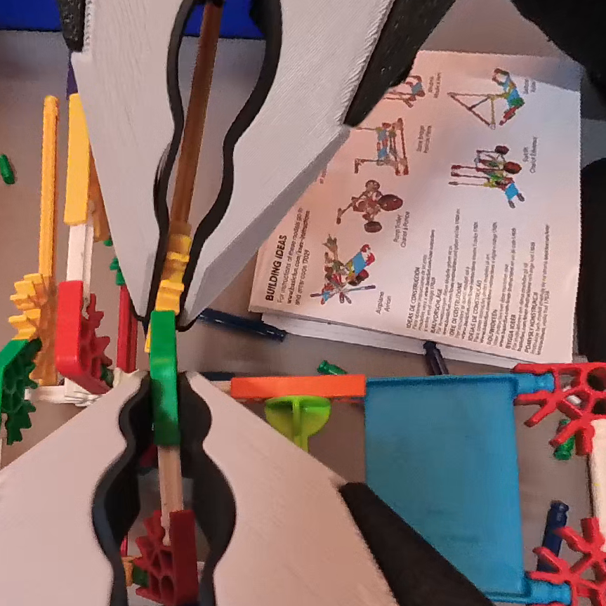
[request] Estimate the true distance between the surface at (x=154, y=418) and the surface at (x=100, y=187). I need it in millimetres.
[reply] 58
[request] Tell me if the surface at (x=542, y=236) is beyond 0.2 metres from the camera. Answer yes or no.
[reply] Yes.
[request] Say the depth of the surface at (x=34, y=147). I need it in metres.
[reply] 0.328
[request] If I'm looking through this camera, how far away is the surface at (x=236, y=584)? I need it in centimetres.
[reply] 7.0
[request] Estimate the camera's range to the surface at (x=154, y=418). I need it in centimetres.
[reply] 12.5
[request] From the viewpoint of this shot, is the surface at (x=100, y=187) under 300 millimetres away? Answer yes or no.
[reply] Yes.
